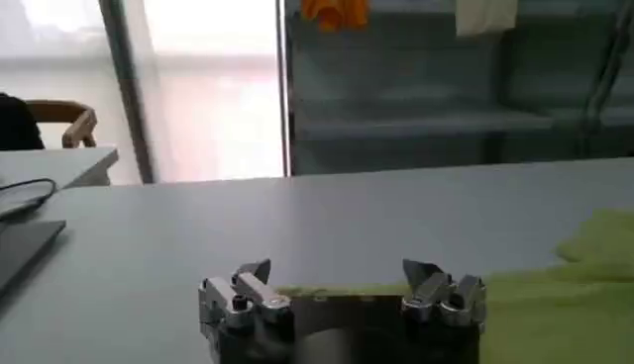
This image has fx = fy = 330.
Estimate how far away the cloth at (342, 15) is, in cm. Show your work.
Real size ≈ 17.5 cm
Edges: (303, 15), (367, 15)
Apparent size = 367 − 303 = 64 px
Depth = focal length × real size / apparent size = 330 × 17.5 / 64 = 90.2 cm
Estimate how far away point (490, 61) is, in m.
1.386
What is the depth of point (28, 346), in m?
0.224
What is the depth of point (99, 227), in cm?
36.4
